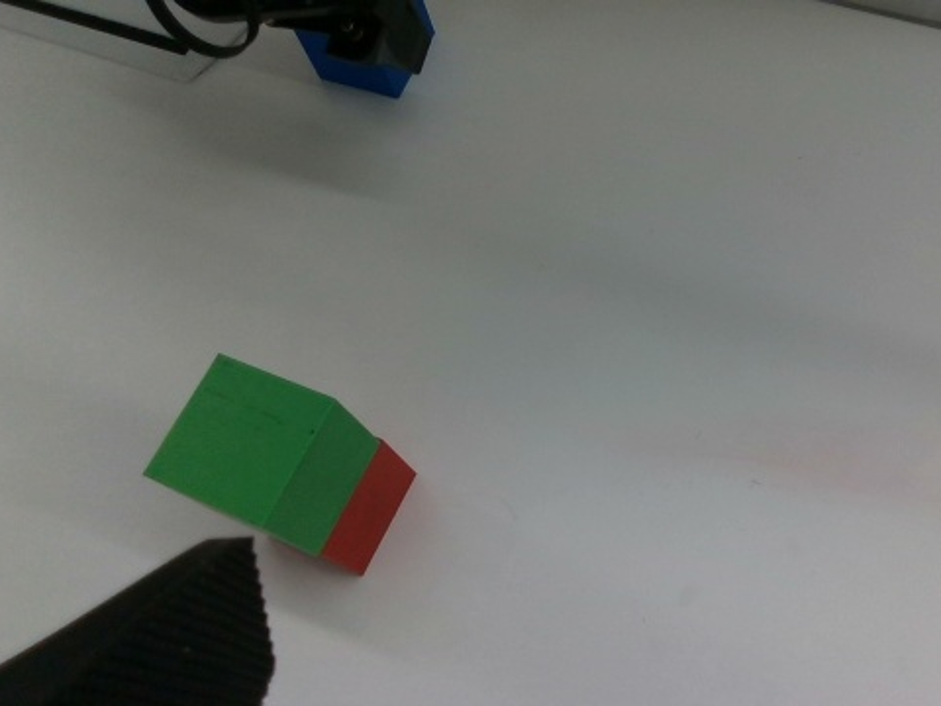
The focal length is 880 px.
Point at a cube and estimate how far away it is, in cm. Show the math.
Pixel: (267, 452)
Endpoints: (255, 526), (318, 393)
Apparent size = sqrt((318 - 255)^2 + (526 - 393)^2) = 147 px
Physical size: about 4.9 cm
Distance = focal length * physical size / apparent size = 880 * 4.9 / 147 = 29.3 cm
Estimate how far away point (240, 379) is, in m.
0.32
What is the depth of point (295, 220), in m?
0.47
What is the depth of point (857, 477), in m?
0.39
